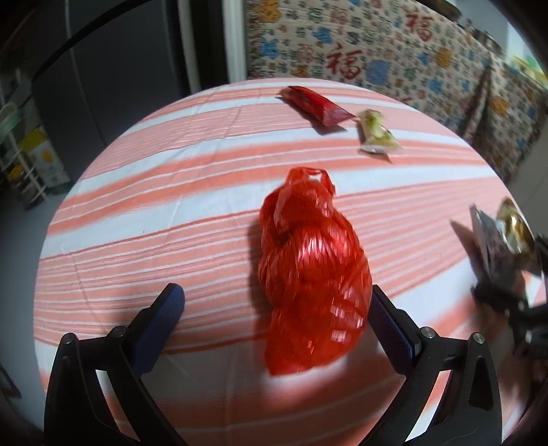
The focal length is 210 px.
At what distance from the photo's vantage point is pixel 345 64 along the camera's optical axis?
0.481 metres

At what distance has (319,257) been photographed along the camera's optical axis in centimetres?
7.8

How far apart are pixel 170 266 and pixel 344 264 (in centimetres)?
9.8

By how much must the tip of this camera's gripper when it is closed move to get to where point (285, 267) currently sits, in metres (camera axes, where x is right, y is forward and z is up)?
(0.005, -0.049, 0.019)

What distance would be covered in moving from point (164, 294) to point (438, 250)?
0.180 metres

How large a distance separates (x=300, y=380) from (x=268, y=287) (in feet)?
0.163

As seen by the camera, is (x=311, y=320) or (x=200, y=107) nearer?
(x=311, y=320)

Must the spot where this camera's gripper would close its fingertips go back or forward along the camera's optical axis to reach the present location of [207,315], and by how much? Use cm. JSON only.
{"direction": "back", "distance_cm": 3.0}

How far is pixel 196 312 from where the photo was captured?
3.98 inches

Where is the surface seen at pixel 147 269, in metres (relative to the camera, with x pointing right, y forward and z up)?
(-0.078, 0.114, -0.026)

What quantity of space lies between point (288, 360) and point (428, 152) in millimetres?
278

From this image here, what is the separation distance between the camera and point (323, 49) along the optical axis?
0.448m

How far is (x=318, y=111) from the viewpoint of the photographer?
20.7 centimetres

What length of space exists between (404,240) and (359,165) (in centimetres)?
8.1

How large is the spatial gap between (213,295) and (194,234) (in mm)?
43

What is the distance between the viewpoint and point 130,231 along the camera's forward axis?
0.130m

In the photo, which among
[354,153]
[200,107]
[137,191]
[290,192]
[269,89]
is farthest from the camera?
[269,89]

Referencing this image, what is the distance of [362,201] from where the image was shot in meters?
0.148

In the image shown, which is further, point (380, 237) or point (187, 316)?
point (380, 237)

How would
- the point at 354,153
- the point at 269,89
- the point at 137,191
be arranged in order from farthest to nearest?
the point at 269,89
the point at 354,153
the point at 137,191

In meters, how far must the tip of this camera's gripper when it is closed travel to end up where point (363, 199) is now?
0.092

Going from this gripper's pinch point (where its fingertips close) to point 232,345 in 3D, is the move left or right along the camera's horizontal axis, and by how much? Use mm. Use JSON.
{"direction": "left", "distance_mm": 20}

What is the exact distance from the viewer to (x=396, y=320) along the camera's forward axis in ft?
0.231

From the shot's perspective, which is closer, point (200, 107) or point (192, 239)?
point (192, 239)

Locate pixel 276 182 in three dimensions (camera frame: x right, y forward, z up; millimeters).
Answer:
(3, 158, 34)

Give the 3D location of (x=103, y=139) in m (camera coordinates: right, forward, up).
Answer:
(-0.694, 0.604, 0.361)

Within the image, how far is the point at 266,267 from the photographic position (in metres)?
0.093
